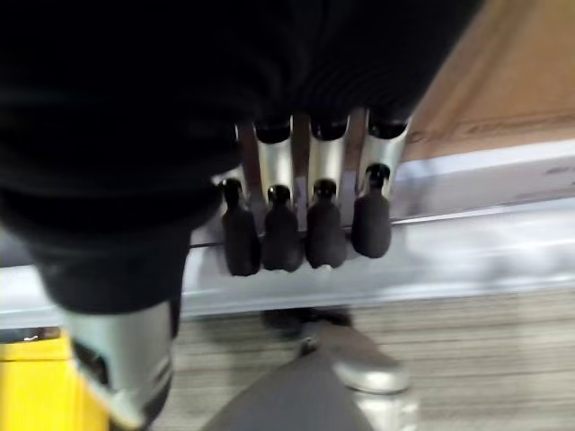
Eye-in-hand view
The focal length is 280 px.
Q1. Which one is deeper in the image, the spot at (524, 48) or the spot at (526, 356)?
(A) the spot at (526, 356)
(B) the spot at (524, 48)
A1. (A) the spot at (526, 356)

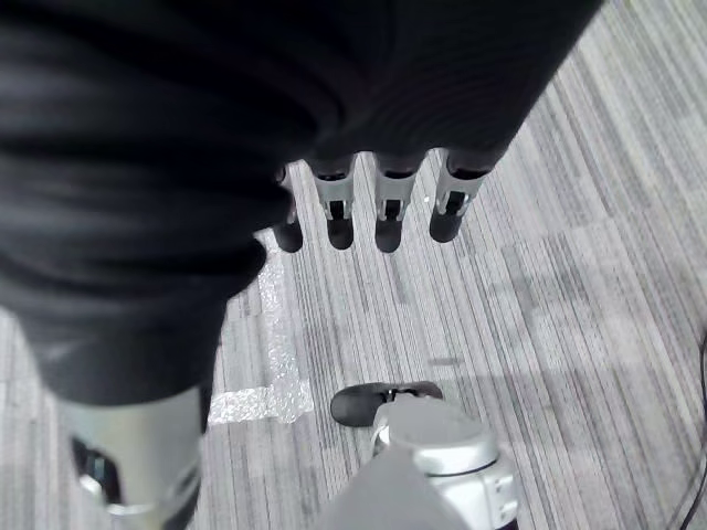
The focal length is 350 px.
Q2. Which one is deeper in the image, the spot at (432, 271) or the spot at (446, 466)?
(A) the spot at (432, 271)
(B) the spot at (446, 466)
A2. (A) the spot at (432, 271)

